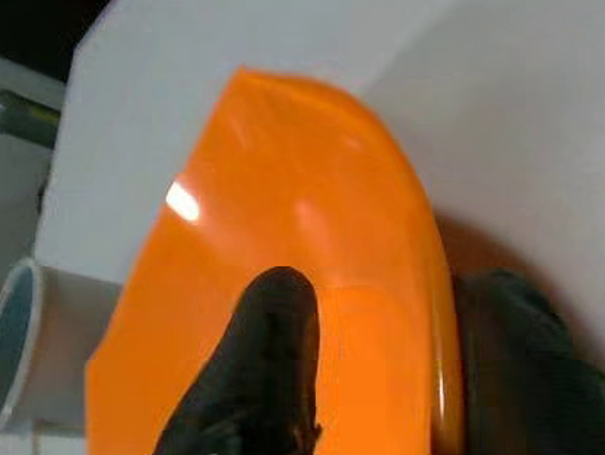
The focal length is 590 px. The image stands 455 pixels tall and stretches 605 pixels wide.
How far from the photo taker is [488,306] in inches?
3.13

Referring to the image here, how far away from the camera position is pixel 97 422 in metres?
0.247

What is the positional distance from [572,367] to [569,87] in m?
0.099

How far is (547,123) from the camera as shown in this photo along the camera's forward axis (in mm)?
146

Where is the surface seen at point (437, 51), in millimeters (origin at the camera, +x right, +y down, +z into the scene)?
(44, -57, 190)

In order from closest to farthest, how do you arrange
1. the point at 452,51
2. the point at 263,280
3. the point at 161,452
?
the point at 161,452
the point at 263,280
the point at 452,51

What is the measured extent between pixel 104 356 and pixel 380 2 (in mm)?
180

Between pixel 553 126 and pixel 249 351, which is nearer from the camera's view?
pixel 249 351

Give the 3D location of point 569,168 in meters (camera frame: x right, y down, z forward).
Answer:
(0.064, -0.014, 0.138)

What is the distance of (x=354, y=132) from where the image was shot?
0.139 m

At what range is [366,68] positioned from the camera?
225 millimetres

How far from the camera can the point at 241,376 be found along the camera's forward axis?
0.232 feet

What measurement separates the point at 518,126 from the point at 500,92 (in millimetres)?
14

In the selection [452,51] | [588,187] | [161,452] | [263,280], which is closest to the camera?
[161,452]

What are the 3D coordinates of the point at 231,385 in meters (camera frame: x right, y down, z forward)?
(-0.008, 0.018, 0.070)

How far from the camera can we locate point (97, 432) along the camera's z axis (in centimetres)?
24.6

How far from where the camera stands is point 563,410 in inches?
2.44

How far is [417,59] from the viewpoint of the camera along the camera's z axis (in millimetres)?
199

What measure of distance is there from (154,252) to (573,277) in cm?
16.1

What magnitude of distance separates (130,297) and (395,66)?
13.6 cm

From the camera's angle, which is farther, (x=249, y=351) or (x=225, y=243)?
(x=225, y=243)

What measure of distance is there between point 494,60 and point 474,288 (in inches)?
4.09

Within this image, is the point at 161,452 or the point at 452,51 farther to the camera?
the point at 452,51
